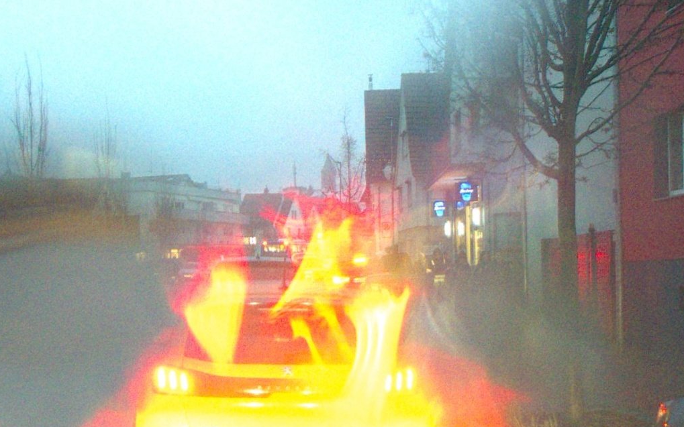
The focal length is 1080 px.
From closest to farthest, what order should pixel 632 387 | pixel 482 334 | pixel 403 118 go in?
pixel 632 387 → pixel 482 334 → pixel 403 118

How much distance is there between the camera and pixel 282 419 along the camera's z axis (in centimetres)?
561

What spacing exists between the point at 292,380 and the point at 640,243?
12.9 metres

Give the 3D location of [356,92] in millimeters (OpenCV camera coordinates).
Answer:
(72, -617, 5859)

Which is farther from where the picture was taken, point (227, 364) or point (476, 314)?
point (476, 314)

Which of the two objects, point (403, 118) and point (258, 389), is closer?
point (258, 389)

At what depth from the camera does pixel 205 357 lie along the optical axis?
5.73m

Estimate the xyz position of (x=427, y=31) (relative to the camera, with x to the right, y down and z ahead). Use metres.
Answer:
(0.75, -1.53, 9.69)

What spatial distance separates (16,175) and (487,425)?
2293 centimetres

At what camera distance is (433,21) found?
390 inches

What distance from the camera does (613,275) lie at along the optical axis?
1904 cm

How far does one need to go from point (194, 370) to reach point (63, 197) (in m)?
67.4

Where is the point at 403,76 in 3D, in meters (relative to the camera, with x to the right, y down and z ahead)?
(2.95, -6.33, 53.19)

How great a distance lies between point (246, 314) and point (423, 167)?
43367 mm

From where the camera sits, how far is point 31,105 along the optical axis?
1176 inches

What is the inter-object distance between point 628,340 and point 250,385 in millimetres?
14422

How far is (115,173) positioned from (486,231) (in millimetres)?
19522

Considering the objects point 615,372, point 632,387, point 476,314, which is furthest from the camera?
point 476,314

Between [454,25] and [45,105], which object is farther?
[45,105]

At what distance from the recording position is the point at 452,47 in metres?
9.27

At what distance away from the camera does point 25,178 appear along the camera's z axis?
2977cm

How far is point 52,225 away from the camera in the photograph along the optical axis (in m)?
70.4

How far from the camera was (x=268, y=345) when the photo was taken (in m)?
5.75
